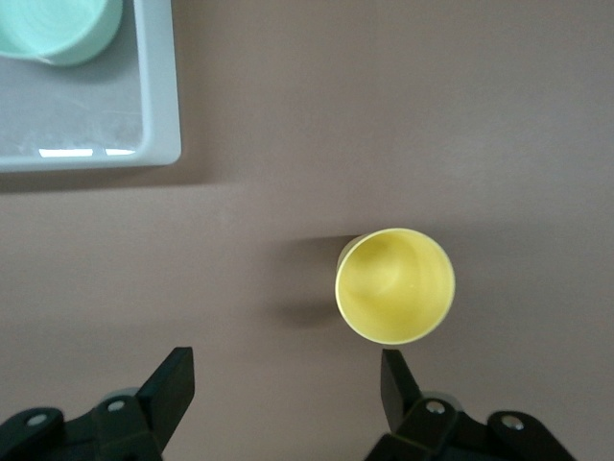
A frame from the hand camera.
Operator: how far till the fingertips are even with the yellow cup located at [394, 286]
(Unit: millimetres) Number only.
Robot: 151
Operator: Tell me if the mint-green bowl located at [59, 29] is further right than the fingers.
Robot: No
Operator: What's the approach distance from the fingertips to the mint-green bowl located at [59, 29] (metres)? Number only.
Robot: 0.143
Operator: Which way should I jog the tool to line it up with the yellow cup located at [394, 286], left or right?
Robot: right
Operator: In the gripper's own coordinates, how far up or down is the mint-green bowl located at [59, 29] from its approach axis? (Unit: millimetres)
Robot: up by 211
